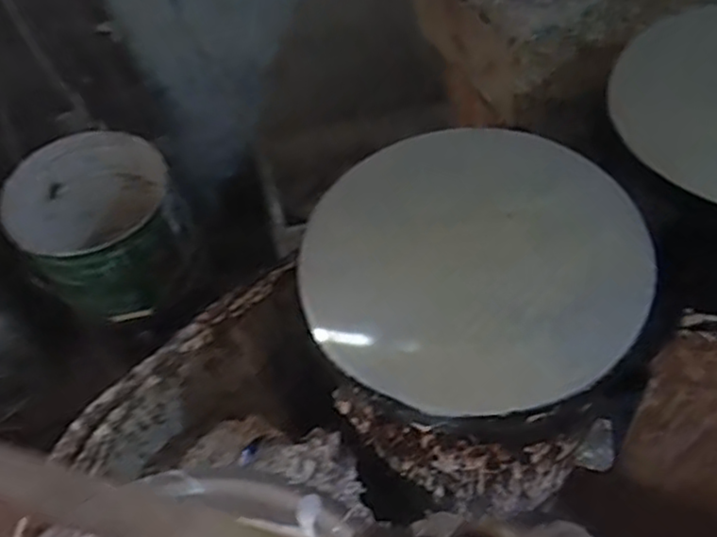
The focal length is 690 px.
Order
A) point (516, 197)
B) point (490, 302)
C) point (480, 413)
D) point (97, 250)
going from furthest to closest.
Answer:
point (97, 250), point (516, 197), point (490, 302), point (480, 413)

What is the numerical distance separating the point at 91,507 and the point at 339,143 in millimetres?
1690

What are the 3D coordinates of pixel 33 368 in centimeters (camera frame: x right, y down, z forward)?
(-77.6, 24.7, 176.2)

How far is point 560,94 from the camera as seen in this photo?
1108mm

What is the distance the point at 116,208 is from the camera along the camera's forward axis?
1656 mm

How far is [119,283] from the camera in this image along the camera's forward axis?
140.8 cm

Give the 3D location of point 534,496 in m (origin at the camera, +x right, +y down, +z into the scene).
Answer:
(0.261, 0.339, 0.987)

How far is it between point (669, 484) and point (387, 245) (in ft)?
3.049

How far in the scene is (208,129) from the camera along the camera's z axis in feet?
5.674

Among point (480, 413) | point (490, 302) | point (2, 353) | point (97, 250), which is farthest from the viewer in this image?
point (2, 353)

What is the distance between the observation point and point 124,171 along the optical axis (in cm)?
161.1

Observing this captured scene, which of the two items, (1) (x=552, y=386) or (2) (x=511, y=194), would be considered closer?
(1) (x=552, y=386)

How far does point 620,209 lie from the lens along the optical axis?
0.788 metres

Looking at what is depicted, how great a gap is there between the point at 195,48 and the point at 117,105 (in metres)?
0.212

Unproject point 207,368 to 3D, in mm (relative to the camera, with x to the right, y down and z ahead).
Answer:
(-218, 148, 1035)

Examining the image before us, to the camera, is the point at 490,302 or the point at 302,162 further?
the point at 302,162

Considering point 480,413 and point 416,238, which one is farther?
point 416,238

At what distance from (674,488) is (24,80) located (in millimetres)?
1508

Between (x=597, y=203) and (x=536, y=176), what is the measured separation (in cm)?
7.9

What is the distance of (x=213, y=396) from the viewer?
110.2 centimetres

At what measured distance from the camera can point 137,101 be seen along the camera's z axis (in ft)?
5.227

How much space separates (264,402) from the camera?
1.227 metres

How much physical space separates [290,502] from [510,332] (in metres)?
0.301
